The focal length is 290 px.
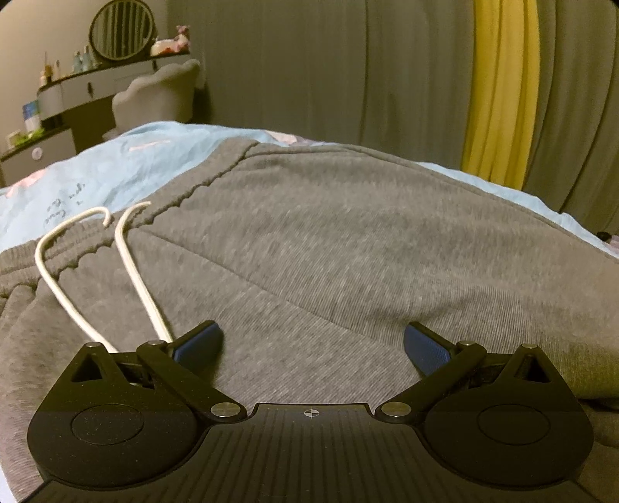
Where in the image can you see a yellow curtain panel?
[499, 89]

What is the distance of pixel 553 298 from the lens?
15.1cm

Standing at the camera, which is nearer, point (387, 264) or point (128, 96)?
point (387, 264)

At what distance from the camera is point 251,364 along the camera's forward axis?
0.12m

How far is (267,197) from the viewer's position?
0.730 feet

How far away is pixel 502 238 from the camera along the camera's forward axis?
202mm

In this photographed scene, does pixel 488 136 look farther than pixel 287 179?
Yes

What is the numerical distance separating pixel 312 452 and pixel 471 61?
1.03m

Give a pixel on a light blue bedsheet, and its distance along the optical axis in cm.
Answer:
(116,170), 31.8 cm

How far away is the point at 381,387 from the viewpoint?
11.0cm

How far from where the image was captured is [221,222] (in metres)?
0.19

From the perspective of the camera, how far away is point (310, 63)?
90.9cm

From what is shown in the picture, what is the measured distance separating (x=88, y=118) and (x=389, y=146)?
1306mm

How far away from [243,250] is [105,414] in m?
0.12

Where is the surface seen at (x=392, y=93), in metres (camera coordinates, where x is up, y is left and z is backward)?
(0.576, -0.275, -0.839)

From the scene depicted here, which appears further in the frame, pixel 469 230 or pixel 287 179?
pixel 287 179

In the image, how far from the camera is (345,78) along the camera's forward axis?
34.87 inches

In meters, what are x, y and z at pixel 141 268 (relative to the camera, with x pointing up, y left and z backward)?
(-0.004, 0.107, -0.158)

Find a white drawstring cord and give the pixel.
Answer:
[135, 271]

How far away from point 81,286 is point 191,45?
5.113 ft
